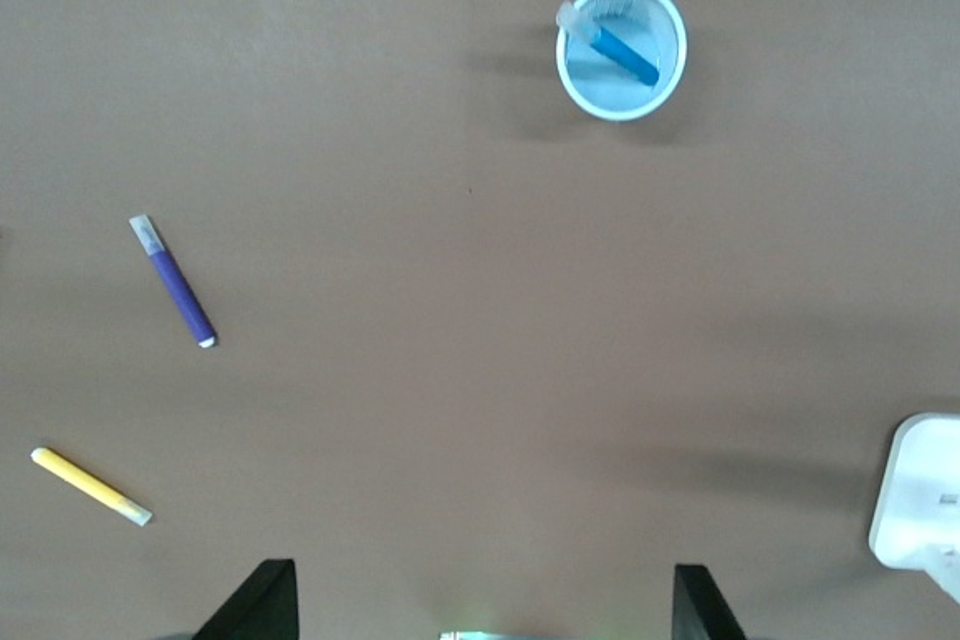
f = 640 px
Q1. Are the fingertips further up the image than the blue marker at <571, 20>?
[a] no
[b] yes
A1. a

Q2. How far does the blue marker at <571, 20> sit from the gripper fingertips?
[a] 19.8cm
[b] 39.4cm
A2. b

